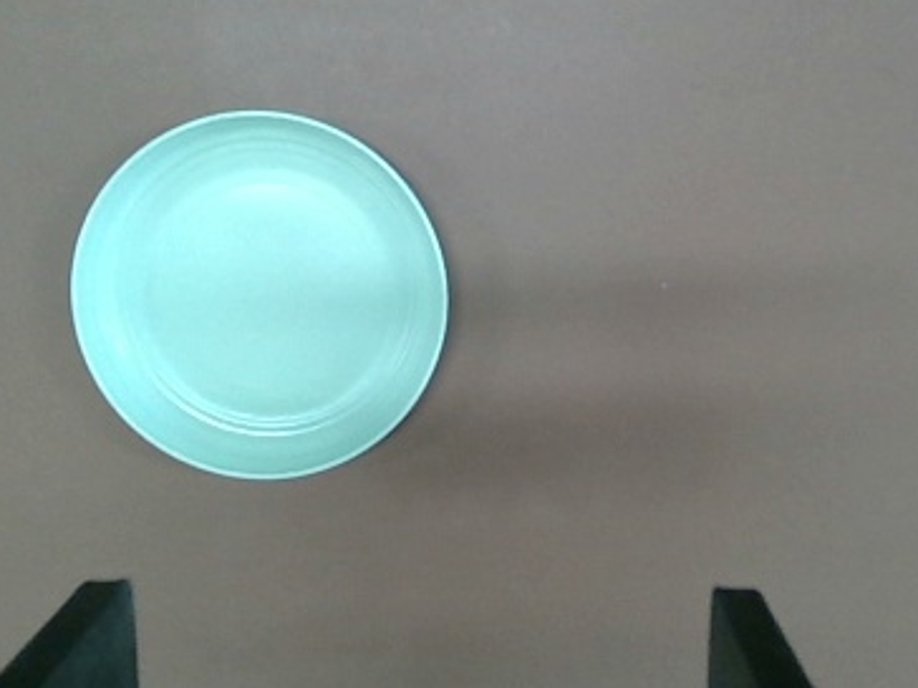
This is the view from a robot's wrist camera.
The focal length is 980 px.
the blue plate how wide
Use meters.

0.198

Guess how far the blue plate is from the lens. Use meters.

0.532

